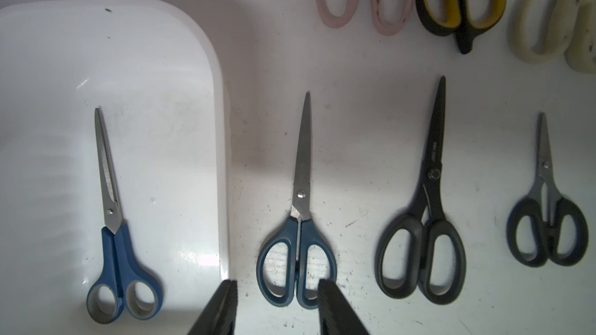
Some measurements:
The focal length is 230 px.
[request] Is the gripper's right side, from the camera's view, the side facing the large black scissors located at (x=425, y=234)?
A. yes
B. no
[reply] A.
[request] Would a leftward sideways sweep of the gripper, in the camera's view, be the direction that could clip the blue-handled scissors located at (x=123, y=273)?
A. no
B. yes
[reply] B.
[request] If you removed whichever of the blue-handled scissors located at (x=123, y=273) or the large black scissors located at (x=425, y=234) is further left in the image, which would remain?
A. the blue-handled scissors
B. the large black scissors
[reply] B.
